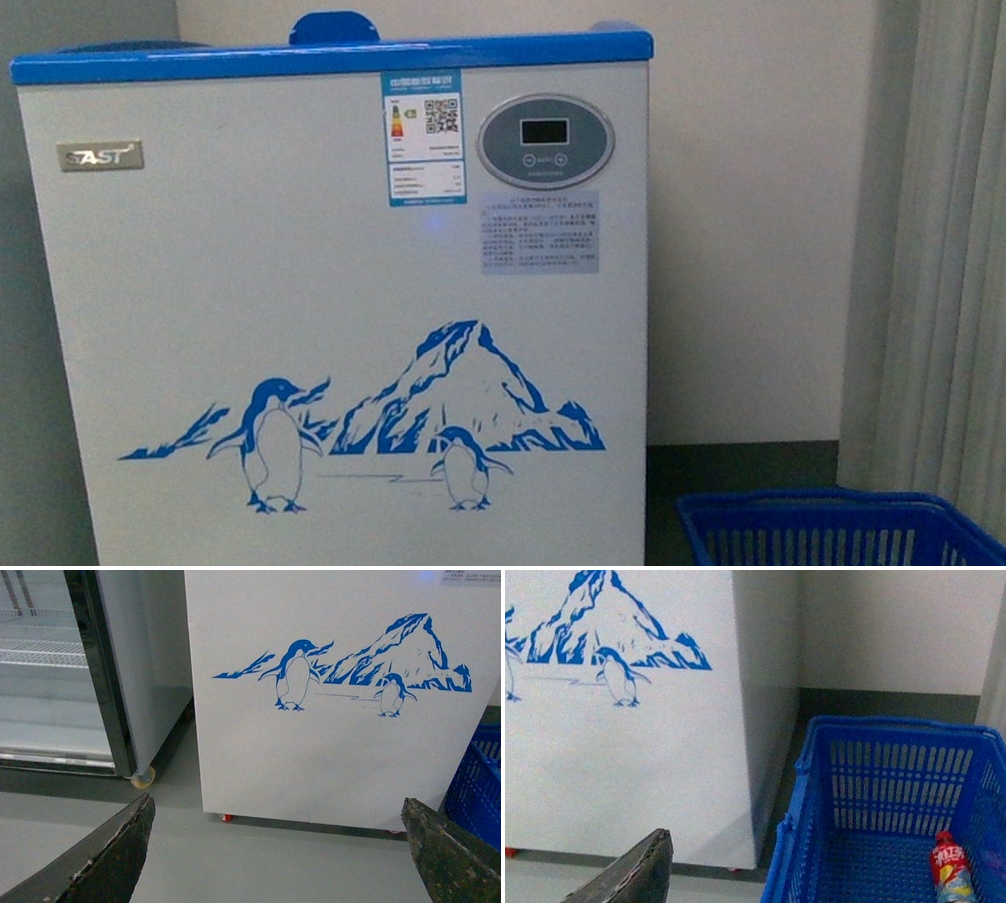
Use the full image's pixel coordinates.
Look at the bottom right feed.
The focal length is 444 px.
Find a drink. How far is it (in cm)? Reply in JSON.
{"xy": [955, 891], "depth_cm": 68.5}
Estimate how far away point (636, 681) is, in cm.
56.5
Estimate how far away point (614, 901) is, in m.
0.076
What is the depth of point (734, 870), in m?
0.789
